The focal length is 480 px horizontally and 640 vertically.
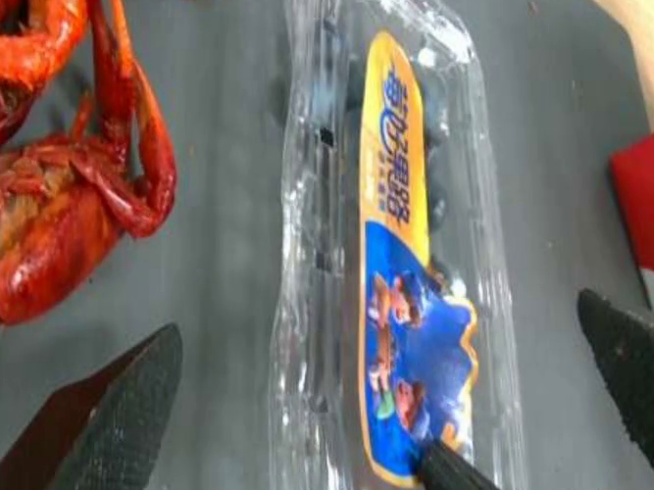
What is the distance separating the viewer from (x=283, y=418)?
0.551 feet

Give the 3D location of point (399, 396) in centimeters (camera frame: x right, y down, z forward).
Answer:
(2.5, 4.0, 16.6)

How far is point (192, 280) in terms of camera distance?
0.535 ft

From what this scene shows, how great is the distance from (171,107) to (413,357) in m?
0.11

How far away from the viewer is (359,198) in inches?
7.00

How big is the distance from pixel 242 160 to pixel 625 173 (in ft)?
0.99

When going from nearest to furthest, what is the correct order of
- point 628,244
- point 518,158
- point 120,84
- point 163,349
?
1. point 163,349
2. point 120,84
3. point 518,158
4. point 628,244

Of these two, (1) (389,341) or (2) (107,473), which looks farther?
(1) (389,341)

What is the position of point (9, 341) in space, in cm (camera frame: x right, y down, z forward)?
(-8.7, 2.0, 13.0)

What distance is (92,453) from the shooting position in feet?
0.27

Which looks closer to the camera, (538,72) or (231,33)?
(231,33)

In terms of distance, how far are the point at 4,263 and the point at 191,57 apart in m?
0.09

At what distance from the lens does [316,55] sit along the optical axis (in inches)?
7.73

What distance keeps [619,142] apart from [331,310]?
0.32m

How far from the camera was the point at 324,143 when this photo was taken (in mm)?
188

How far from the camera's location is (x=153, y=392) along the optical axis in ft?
0.35

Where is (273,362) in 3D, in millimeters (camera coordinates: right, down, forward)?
(-20, 32, 172)

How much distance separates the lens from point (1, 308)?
0.366 ft

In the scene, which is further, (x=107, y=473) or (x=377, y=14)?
(x=377, y=14)

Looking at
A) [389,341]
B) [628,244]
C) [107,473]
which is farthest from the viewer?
[628,244]

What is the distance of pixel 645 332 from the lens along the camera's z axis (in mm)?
95

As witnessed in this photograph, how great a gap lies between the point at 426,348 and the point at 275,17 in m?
0.12

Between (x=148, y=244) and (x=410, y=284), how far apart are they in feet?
0.31
